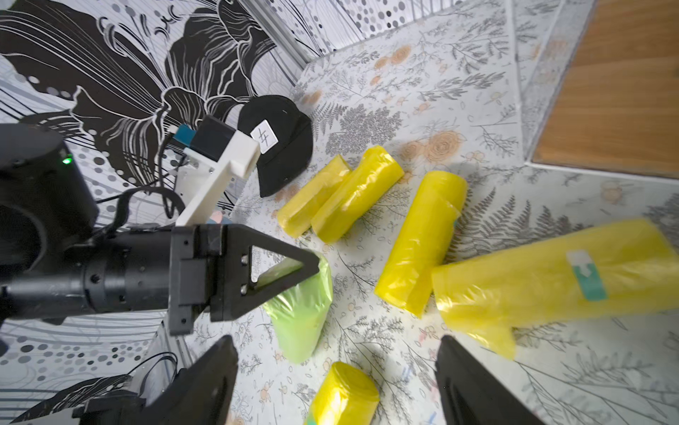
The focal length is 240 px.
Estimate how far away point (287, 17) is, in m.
0.614
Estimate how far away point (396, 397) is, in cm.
22.5
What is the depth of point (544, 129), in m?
0.224
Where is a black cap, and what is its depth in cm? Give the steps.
Pixel: (284, 161)
Endpoints: (264, 95), (292, 178)
Span in the image = sqrt((292 - 264)^2 + (178 - 95)^2) = 88 px
Actual span ≈ 18.4 cm
Depth = focal length * actual span / span in the image = 240 * 18.4 / 88 = 50.2 cm
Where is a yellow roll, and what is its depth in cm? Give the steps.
Pixel: (421, 247)
Endpoints: (396, 306), (453, 174)
Span in the image = sqrt((453 - 396)^2 + (306 - 174)^2) = 144 px
Actual span ≈ 12.9 cm
Depth = focal length * actual span / span in the image = 240 * 12.9 / 144 = 21.5 cm
